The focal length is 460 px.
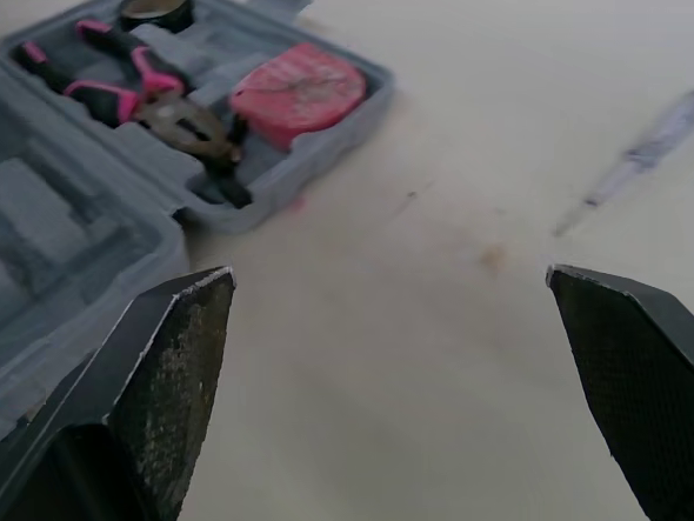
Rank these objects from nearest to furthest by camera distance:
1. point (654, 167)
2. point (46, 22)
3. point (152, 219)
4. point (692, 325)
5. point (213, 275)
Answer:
point (692, 325) < point (213, 275) < point (152, 219) < point (654, 167) < point (46, 22)

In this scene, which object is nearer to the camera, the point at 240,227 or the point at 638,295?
the point at 638,295

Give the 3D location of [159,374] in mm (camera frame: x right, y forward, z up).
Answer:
(-26, 64, -16)

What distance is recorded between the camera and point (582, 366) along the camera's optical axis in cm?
8.8

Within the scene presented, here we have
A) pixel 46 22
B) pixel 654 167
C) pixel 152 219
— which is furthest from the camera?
pixel 46 22

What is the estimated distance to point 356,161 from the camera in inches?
8.46

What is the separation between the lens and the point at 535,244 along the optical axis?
188 mm

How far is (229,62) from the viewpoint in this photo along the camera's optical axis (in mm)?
247

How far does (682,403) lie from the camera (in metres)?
0.06

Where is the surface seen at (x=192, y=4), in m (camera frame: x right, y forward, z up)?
(-0.096, 0.279, 0.158)

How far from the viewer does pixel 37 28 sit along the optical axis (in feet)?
0.85

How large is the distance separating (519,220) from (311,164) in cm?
9.3

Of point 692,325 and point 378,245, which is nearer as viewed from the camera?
point 692,325

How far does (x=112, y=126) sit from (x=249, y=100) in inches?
2.67

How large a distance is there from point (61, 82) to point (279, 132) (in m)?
0.12

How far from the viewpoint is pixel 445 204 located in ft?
0.66

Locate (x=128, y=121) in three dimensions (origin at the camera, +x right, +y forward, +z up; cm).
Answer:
(-10.4, 21.6, 6.6)

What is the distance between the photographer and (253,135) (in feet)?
0.72

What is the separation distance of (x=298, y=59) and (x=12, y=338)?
176 mm

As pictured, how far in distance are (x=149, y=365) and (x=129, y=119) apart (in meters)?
0.19

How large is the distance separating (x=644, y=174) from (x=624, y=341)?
16.8 centimetres

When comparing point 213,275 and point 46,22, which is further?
point 46,22

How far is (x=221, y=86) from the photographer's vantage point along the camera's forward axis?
0.770 feet
